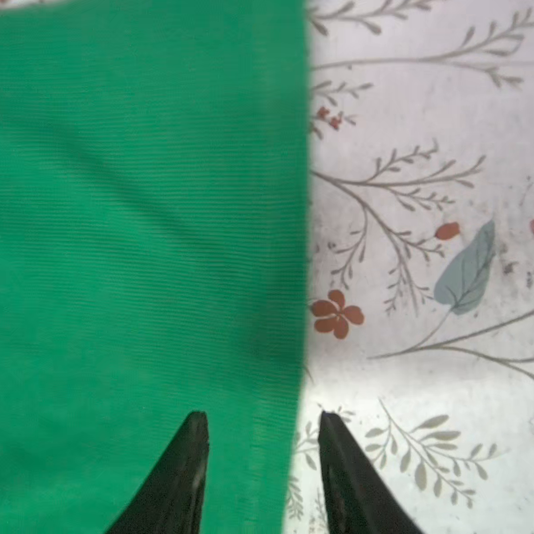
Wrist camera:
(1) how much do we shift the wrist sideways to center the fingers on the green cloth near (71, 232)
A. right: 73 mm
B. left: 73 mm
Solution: B.
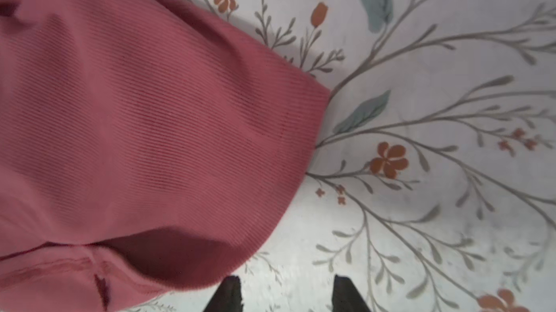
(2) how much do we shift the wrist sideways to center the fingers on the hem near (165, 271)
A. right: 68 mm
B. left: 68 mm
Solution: B.
